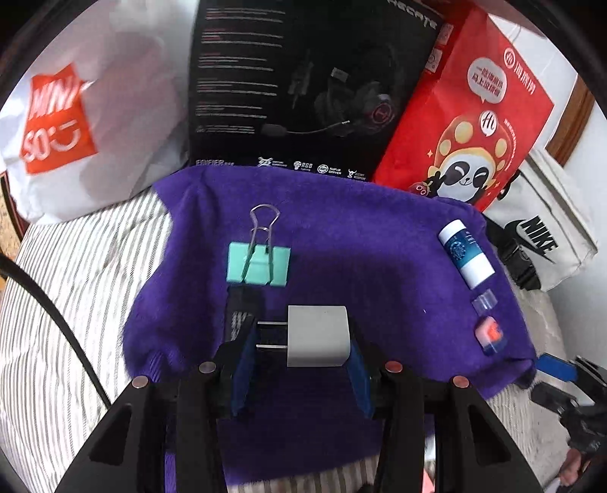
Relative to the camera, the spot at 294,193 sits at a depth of 19.5 cm.
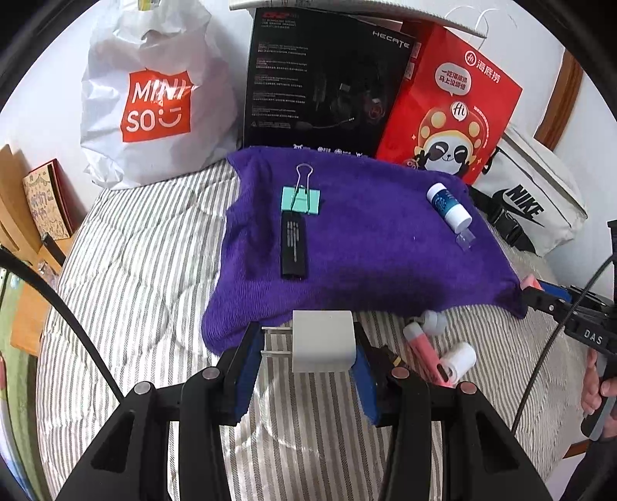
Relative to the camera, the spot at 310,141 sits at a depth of 31.2 cm.
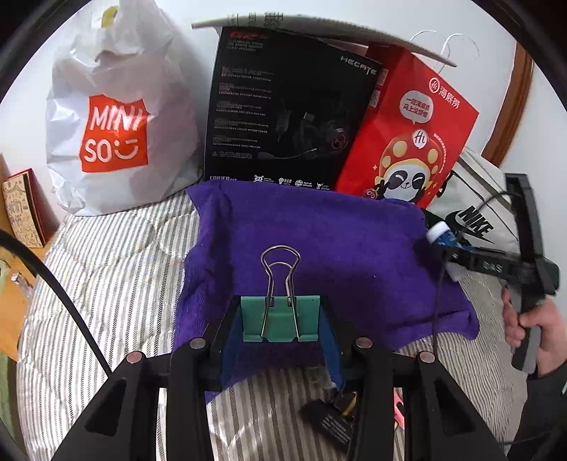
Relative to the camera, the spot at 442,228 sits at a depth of 22.2 cm.
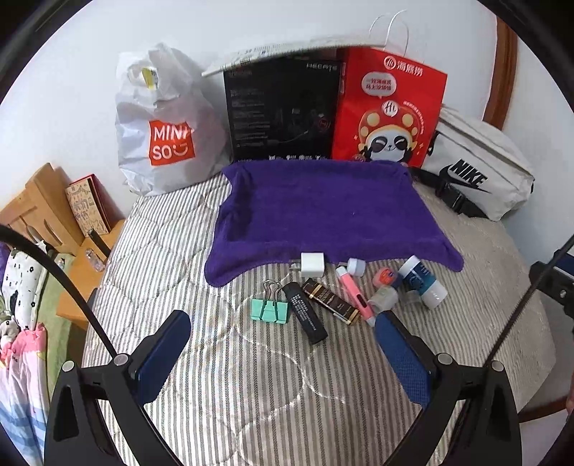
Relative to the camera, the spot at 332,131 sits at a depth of 39.2 cm.
